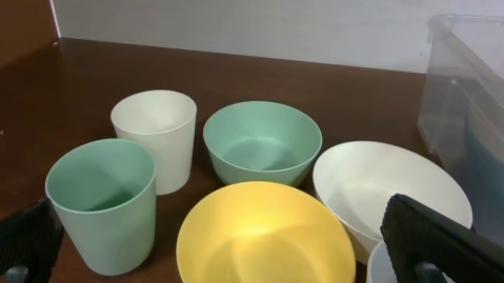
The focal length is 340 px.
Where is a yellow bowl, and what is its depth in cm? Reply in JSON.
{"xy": [260, 236], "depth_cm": 28.7}
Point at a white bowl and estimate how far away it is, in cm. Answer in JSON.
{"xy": [365, 170], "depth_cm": 34.1}
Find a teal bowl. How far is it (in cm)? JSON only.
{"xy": [262, 137], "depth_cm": 41.0}
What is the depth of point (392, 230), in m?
0.091
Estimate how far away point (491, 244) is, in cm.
6.5
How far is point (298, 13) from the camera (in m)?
0.585
